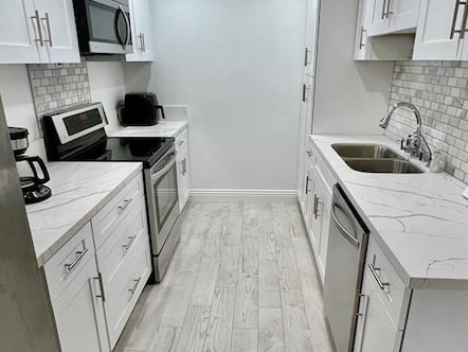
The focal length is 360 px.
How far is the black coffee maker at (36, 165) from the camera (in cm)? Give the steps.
Opposite edges: (22, 127), (39, 203)
Actual size: about 34.5 cm
Apparent size = sqrt((39 - 22)^2 + (203 - 127)^2) = 78 px
Depth = focal length * actual size / apparent size = 360 * 34.5 / 78 = 159.2 cm
